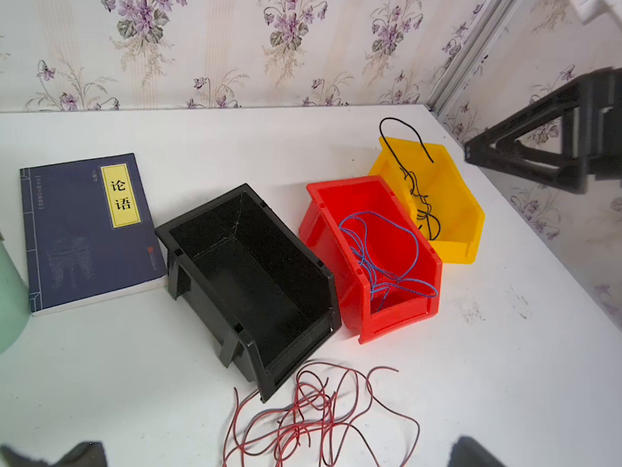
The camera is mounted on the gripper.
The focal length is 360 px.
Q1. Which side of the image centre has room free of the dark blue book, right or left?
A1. right

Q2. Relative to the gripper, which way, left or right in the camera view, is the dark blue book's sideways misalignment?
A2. left

